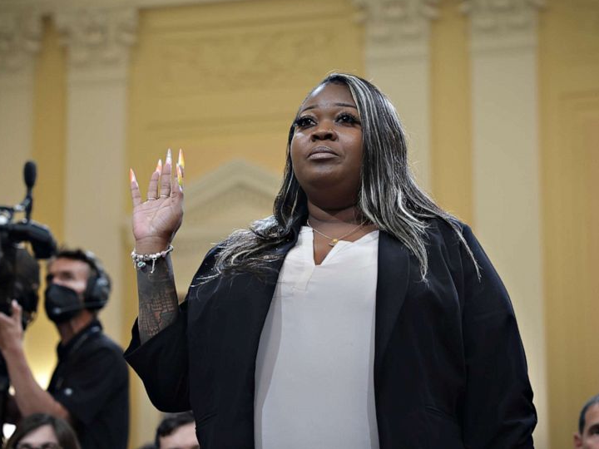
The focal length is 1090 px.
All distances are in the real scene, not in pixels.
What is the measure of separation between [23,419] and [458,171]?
5847 mm

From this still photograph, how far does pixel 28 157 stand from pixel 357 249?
8.48 m

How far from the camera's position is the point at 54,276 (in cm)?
425

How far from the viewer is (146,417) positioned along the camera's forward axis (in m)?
9.25

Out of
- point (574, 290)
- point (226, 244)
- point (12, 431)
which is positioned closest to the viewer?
point (226, 244)

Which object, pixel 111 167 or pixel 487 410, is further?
pixel 111 167

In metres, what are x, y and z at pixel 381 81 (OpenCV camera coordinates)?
(0.70, -1.22, 9.34)

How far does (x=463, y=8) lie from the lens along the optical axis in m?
9.21

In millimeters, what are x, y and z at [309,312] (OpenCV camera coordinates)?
(17, 155, 1920)

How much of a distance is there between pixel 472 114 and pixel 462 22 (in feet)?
2.69

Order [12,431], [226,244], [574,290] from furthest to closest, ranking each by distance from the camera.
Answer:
[574,290] > [12,431] > [226,244]

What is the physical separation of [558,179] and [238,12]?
3.25m

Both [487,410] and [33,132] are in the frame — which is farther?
[33,132]

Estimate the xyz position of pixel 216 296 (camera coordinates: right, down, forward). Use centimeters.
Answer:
(-15, 13, 201)

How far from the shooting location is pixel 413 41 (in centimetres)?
932

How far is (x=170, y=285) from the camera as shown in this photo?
2064 millimetres

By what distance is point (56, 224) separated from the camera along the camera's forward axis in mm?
9871

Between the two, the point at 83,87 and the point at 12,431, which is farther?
the point at 83,87

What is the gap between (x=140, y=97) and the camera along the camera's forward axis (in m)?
9.94

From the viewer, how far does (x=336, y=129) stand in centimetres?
202

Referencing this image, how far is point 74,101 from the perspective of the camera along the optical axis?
9.98 metres

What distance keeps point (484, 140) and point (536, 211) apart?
2.42 ft

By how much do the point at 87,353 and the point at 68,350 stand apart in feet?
0.31
